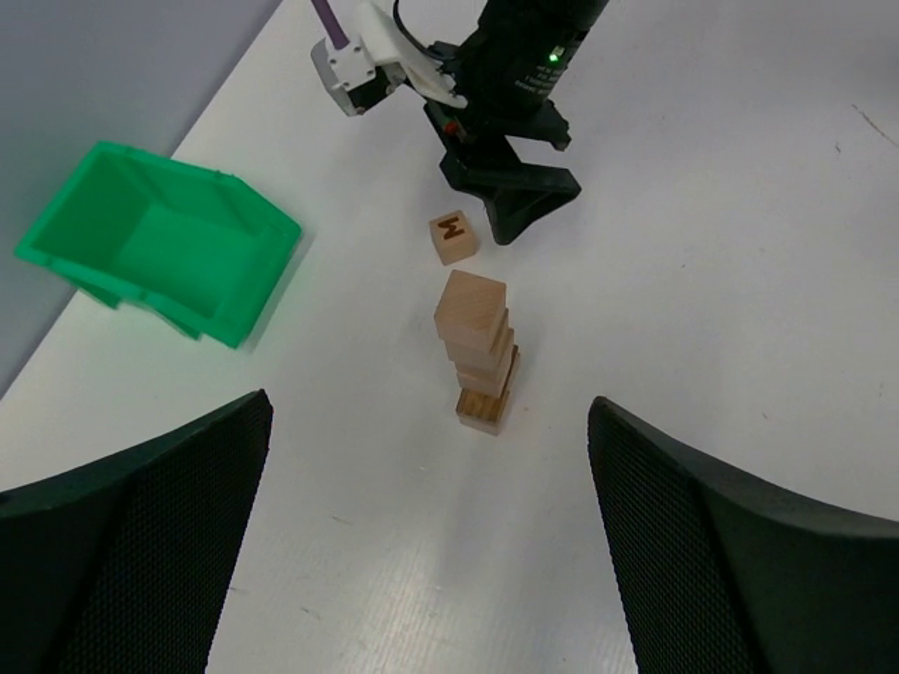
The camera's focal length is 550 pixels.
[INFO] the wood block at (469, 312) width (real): 3.3 centimeters.
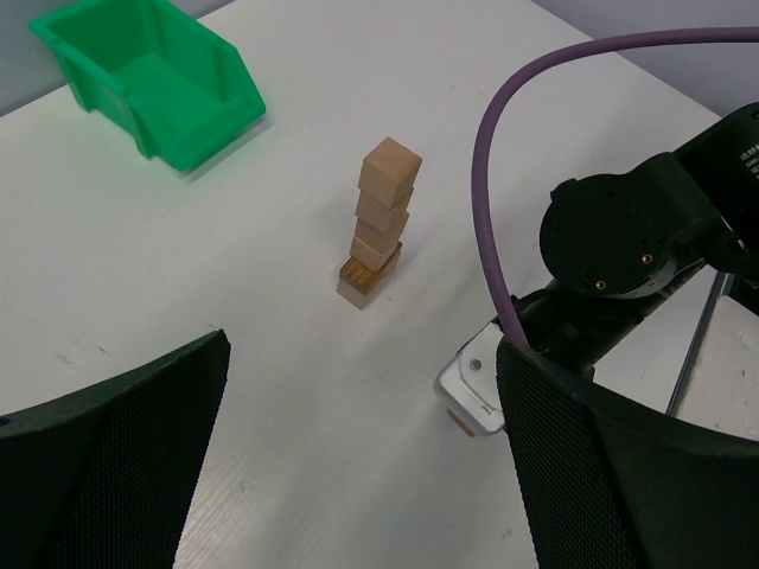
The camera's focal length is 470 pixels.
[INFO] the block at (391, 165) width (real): 3.8 centimeters.
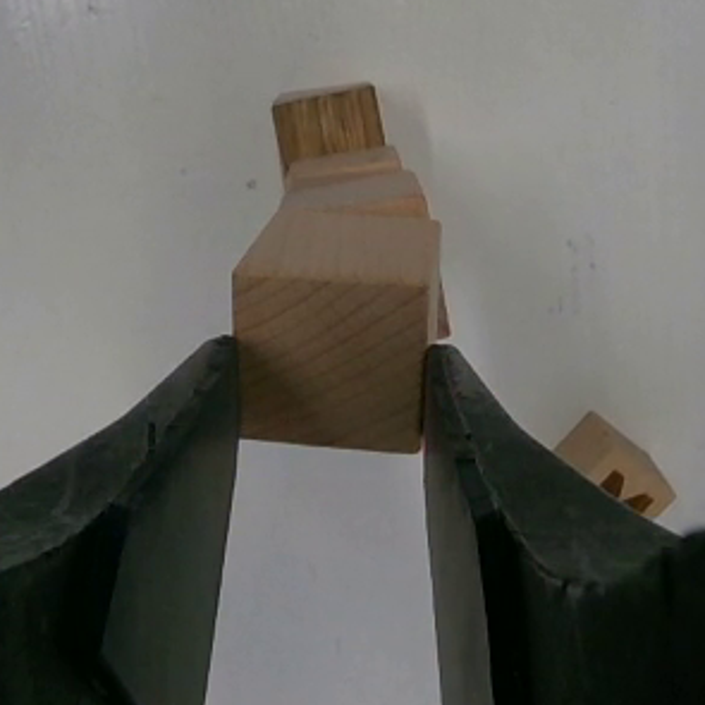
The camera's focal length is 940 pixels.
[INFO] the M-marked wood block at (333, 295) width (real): 3.0 centimeters.
